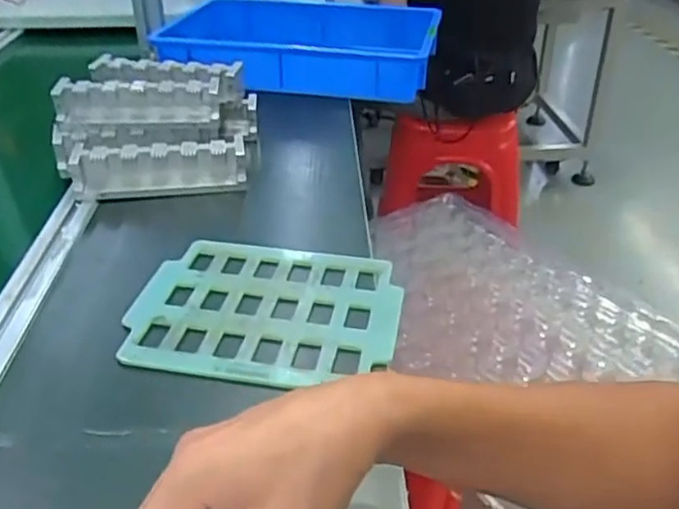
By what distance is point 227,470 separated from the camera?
277 mm

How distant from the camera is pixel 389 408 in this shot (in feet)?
0.981

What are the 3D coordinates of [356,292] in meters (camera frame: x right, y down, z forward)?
(0.015, 0.033, 0.581)

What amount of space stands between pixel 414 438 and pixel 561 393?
0.098 meters

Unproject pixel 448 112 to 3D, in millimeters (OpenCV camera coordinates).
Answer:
(259, -337, 1567)

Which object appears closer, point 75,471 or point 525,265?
point 75,471

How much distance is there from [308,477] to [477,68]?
1.265 m

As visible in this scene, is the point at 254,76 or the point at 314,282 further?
the point at 254,76

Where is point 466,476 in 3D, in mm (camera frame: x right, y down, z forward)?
(65, 114, 338)

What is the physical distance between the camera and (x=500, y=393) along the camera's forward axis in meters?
0.342

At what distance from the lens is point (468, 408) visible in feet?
1.055

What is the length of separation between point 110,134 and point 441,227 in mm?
522

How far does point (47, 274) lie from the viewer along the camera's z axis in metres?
0.619

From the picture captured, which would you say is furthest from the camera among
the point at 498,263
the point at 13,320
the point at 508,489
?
the point at 498,263

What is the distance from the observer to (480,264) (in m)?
0.963

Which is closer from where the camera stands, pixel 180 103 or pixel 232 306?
pixel 232 306

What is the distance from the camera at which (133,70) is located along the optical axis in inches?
33.37

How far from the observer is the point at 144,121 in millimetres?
787

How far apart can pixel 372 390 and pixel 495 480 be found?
89 millimetres

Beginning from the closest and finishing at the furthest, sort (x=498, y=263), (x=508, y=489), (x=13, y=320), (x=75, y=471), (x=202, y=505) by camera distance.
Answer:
(x=202, y=505)
(x=508, y=489)
(x=75, y=471)
(x=13, y=320)
(x=498, y=263)

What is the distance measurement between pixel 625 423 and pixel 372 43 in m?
1.037

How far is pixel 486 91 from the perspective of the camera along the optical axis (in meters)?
1.503
